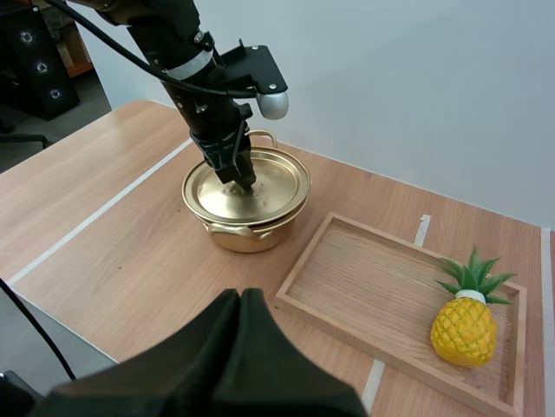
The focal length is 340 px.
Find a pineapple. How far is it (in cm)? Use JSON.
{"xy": [463, 336], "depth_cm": 32.0}
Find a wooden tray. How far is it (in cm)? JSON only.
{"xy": [361, 284], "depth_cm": 42.1}
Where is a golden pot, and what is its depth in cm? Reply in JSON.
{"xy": [245, 221], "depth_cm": 39.8}
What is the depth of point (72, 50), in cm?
221.0
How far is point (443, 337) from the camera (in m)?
0.33
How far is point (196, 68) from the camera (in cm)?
30.0
